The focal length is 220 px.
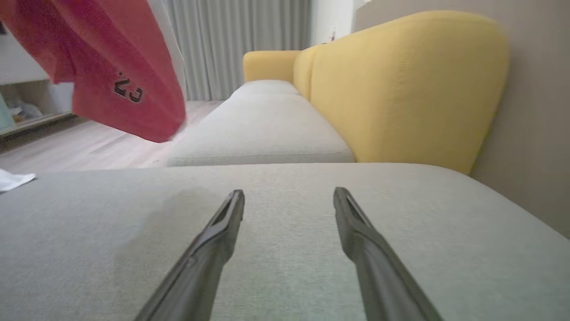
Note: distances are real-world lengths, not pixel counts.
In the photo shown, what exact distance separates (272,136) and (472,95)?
513mm

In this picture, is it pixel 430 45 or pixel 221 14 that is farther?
pixel 221 14

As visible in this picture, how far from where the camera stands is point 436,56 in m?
0.470

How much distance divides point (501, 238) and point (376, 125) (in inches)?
15.30

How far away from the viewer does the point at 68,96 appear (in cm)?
210.5

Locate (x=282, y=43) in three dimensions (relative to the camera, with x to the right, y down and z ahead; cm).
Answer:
(-3.5, -202.0, 327.7)

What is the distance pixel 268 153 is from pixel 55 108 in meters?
2.653

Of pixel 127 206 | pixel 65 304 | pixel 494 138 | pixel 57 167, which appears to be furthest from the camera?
pixel 57 167

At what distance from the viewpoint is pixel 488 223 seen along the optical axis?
284 mm

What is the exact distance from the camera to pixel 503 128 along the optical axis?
533 mm

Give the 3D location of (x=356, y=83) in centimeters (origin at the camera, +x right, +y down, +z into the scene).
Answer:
(22.5, -30.4, 69.7)

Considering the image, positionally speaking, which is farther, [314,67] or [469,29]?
[314,67]

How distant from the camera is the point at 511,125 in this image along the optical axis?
0.514 metres

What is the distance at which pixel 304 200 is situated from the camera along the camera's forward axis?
1.044ft

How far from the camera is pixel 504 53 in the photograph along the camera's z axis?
46.7 centimetres

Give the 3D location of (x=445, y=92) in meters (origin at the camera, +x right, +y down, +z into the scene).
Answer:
(0.367, -0.199, 0.496)

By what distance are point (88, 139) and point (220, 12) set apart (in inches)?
96.29

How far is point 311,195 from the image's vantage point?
0.330 meters

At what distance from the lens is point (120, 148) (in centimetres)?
163.6

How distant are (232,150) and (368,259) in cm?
58.4

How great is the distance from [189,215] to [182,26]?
12.490ft

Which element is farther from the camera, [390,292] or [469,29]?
[469,29]

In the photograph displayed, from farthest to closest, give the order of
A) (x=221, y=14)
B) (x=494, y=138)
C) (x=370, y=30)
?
1. (x=221, y=14)
2. (x=370, y=30)
3. (x=494, y=138)
